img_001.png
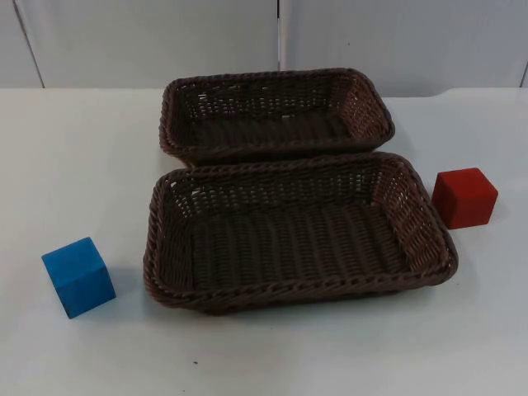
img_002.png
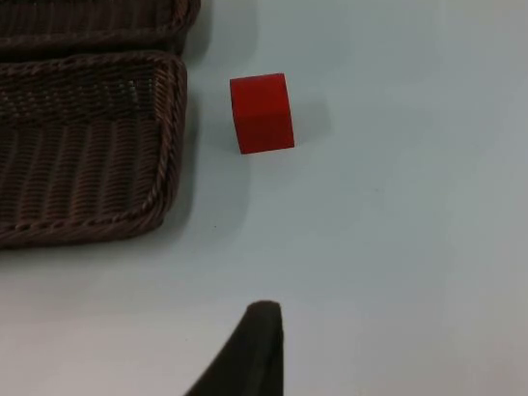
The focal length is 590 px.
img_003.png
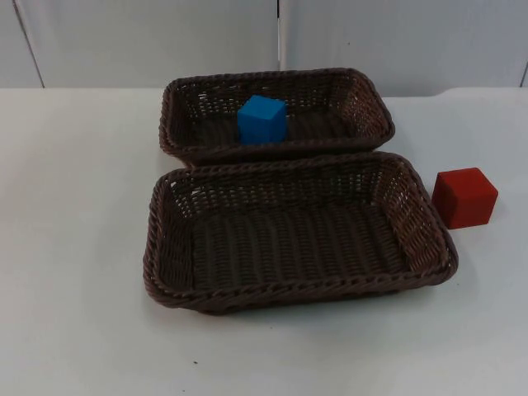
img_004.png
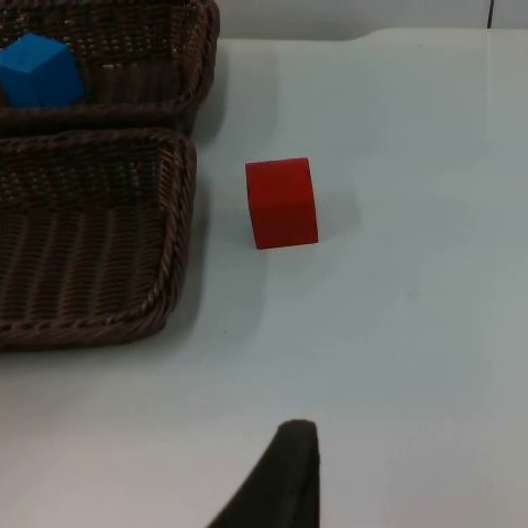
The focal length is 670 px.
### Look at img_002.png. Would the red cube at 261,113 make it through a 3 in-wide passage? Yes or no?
Yes

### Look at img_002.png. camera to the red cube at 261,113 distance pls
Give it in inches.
I'd estimate 19 in.

